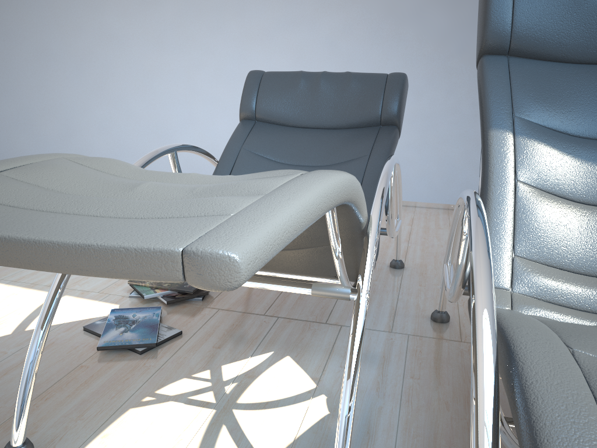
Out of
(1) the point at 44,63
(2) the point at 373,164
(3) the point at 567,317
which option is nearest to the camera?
(3) the point at 567,317

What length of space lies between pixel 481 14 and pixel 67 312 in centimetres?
181

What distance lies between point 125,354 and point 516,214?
1.28m

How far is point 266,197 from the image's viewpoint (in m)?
0.76

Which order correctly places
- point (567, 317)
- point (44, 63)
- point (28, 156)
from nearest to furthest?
point (28, 156)
point (567, 317)
point (44, 63)

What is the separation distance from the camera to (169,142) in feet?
14.8

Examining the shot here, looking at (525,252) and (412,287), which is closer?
(525,252)

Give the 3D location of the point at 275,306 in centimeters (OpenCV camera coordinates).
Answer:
(-9, 34, 213)

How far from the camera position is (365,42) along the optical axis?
3901 mm

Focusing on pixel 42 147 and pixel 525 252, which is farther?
pixel 42 147

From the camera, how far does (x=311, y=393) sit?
1.52 m

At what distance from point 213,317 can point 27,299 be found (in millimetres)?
798

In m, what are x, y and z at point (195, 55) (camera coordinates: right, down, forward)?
(-0.85, -1.39, 4.26)

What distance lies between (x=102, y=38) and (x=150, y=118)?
78 cm

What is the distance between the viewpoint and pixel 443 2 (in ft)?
12.1

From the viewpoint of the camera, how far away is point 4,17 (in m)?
4.62

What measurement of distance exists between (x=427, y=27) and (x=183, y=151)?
2596 millimetres

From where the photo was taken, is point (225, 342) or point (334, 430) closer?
point (334, 430)

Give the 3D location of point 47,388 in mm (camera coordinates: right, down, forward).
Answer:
(-733, 481, 1511)

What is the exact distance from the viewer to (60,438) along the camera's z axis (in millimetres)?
1298

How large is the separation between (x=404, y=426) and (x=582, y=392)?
880 mm

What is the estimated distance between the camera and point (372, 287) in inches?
93.0

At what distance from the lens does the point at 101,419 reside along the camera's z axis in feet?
4.52
